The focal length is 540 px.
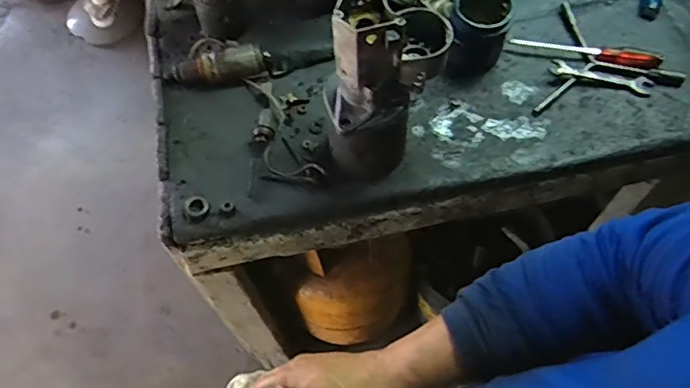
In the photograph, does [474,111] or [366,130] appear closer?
[366,130]

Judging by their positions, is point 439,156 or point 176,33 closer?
point 439,156

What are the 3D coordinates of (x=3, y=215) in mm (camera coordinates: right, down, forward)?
(-1116, 69, 1756)

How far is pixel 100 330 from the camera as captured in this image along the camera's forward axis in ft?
5.03

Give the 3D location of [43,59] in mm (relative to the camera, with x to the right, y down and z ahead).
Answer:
(-1138, -510, 2030)

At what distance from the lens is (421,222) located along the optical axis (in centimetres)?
82.0

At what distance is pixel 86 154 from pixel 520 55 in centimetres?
149.4

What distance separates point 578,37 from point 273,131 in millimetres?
531

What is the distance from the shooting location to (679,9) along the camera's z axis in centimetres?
88.9

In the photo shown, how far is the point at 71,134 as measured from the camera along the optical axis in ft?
6.64

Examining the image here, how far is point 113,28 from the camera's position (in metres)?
2.08

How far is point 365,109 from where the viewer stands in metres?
0.67

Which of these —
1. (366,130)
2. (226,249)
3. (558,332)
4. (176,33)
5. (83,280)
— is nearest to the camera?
(558,332)

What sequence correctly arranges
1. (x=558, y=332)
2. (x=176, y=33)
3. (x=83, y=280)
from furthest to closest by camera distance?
(x=83, y=280) > (x=176, y=33) > (x=558, y=332)

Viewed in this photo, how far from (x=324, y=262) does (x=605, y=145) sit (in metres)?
0.54

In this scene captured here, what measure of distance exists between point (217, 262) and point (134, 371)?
2.798ft

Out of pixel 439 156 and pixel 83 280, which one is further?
pixel 83 280

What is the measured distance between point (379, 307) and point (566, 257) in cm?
73.3

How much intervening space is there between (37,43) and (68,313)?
109.1 cm

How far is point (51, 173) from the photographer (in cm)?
179.5

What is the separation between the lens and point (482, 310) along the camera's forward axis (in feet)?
1.50

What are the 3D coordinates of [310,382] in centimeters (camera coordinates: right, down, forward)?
(-2.9, 16.1, 45.8)

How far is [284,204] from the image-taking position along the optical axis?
774 mm
